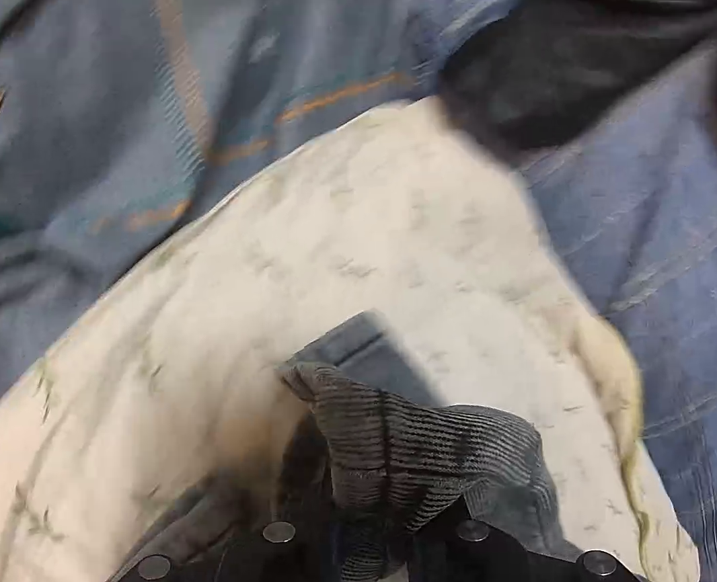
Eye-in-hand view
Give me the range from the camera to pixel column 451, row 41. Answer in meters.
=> 0.363 meters
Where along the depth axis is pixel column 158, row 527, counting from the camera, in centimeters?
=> 15.8 centimeters
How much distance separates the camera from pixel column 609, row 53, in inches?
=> 11.7 inches
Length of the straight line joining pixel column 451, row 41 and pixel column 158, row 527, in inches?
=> 18.2 inches
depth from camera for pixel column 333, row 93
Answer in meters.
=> 0.324 meters
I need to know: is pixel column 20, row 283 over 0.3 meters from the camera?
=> no
